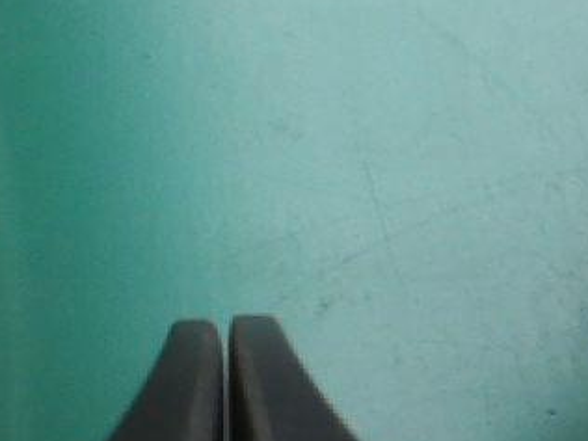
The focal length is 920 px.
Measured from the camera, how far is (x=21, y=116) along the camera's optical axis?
1.312 ft

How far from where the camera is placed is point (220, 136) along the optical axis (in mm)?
401

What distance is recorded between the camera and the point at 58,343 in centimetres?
36.1

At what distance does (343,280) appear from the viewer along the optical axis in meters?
0.379

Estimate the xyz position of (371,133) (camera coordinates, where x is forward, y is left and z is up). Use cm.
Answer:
(40.7, -3.4, 3.9)

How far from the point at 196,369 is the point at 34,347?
27.7cm

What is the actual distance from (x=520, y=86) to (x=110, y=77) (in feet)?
0.606

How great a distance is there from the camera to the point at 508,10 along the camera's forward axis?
0.437 metres

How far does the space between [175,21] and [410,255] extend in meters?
0.154

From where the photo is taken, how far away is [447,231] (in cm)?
39.1

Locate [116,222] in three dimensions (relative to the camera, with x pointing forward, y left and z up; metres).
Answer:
(0.383, 0.075, -0.001)

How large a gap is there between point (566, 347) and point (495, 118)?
4.06 inches

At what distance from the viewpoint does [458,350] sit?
1.216ft

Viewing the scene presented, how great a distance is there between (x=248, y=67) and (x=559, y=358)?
17.8cm

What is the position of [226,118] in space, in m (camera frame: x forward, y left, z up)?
(0.405, 0.030, 0.045)

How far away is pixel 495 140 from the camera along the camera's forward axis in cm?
40.9

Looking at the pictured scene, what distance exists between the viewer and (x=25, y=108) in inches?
15.80

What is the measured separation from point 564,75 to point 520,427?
0.526 feet
